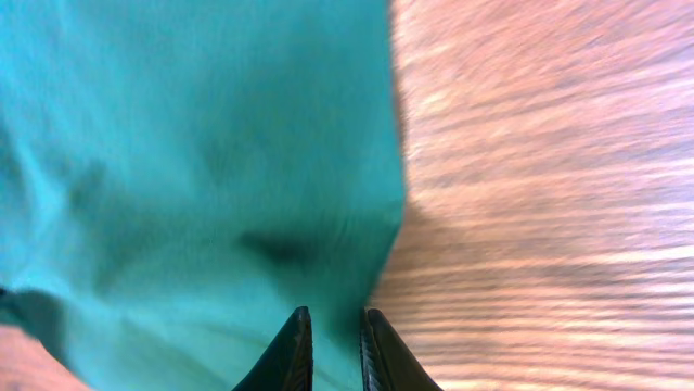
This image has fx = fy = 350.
Is the spot at (18, 96) nearer to the camera than the spot at (439, 235), or the other way round?
=> the spot at (439, 235)
The spot at (156, 227) and the spot at (104, 37): distance? Roughly is fine.
=> 10 cm
What's the z-distance of the spot at (156, 227) from the camera? Roughly is fine.
=> 21 cm
Is the distance from the camera to the spot at (104, 37) smaller than the distance from the camera to the spot at (343, 100)? Write 1 for yes and 0 for no.
=> 0
Depth of the spot at (174, 118) from the viewer? Roughly is fine.
=> 17 cm
